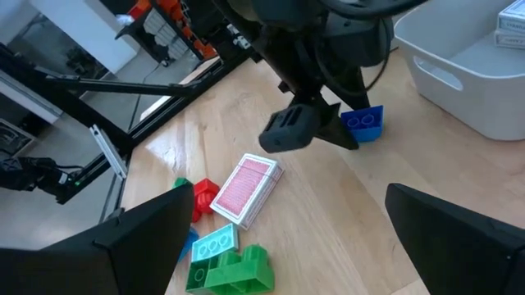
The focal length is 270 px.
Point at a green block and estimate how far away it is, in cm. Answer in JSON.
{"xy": [241, 275], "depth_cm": 24.7}
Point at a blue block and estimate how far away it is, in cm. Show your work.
Pixel: (363, 120)
Edge pixels: (361, 110), (367, 141)
Size in the image = sqrt((367 - 361)**2 + (141 - 110)**2) = 32 px
Actual size ~ 3.6 cm
Distance from the camera = focal length * actual size / size in the image = 270 * 3.6 / 32 = 30.4 cm
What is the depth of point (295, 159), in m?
0.344
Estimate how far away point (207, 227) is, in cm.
35.8
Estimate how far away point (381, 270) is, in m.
0.213
